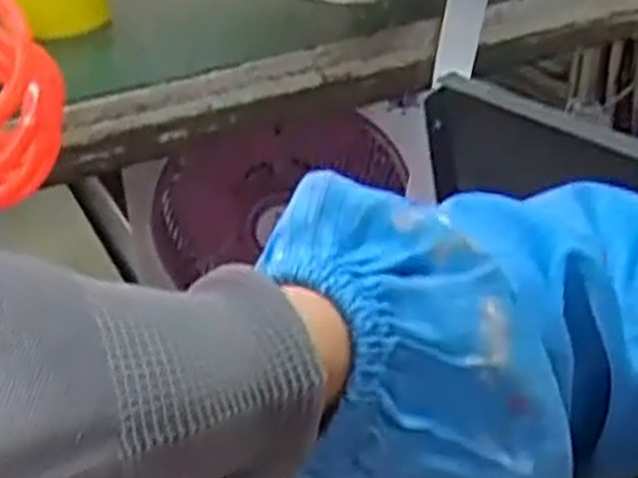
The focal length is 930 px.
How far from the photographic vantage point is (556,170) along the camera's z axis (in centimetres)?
52.0

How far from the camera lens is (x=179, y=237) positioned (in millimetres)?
1060

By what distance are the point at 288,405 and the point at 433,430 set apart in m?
0.052

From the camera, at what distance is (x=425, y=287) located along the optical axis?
0.240 meters

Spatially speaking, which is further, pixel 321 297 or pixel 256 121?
pixel 256 121

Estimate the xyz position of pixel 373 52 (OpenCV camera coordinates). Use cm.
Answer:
(4.2, -14.9, 76.4)

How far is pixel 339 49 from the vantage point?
0.750 metres

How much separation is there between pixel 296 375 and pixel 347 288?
0.038 metres

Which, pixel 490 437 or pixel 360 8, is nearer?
pixel 490 437

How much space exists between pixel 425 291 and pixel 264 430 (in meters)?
0.059

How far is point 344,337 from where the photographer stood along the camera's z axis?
0.231m

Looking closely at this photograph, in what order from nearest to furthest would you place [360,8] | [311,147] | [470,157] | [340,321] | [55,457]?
[55,457] < [340,321] < [470,157] < [360,8] < [311,147]

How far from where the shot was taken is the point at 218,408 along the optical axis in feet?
0.635

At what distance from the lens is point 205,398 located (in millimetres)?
192

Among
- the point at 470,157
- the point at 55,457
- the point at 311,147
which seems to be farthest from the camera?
the point at 311,147

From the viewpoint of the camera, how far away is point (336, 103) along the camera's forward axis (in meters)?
0.802

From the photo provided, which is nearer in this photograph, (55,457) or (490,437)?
(55,457)

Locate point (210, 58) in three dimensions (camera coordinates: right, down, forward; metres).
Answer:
(-0.123, -0.205, 1.064)

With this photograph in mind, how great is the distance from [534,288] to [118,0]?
0.868m

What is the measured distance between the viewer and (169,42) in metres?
1.066

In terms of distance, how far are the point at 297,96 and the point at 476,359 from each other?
541mm

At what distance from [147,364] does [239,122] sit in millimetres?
584

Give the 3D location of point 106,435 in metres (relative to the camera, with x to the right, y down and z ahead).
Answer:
(-0.041, 0.038, 0.175)
